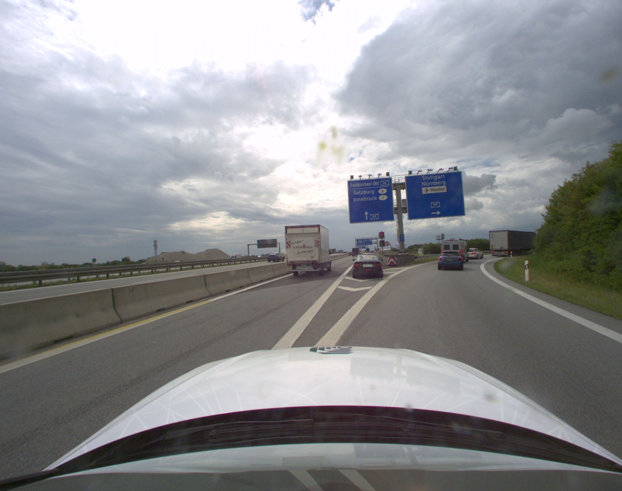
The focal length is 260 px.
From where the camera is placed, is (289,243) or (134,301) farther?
(289,243)

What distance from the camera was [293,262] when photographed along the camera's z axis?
50.4ft

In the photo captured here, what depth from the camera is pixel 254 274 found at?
13.9 meters

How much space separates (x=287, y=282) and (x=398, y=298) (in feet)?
21.6

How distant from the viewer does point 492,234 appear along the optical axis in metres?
38.7

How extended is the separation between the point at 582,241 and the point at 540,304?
13.8 m

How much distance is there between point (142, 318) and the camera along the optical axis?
681 cm

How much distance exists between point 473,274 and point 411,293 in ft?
28.8

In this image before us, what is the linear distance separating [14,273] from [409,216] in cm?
3370

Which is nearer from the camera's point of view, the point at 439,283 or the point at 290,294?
the point at 290,294

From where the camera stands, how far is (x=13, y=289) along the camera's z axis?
14.9m

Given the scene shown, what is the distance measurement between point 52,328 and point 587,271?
18609 millimetres

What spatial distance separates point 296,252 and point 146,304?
894 centimetres

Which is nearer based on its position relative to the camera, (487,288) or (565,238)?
(487,288)

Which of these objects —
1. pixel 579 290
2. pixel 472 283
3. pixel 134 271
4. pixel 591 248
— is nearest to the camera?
pixel 579 290

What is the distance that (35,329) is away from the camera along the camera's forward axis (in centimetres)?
491

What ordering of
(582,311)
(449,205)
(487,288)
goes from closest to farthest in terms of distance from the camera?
(582,311)
(487,288)
(449,205)

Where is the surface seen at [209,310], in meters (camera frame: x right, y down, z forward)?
(-2.69, 1.73, 7.22)

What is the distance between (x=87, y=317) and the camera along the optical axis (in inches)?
225

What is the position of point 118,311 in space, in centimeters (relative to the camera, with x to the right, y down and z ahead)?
(-447, 153, 642)

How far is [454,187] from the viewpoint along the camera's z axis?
103 ft

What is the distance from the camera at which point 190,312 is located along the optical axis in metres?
7.19

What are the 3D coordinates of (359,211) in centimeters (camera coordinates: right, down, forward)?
(637, -445, 3367)
